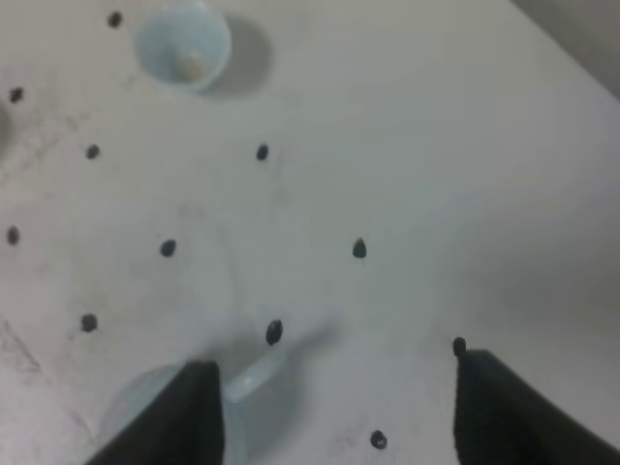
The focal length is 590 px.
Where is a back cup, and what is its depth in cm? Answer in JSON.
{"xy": [182, 44], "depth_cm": 35.5}
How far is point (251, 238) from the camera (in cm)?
35.7
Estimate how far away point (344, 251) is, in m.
0.358
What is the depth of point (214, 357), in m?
0.343
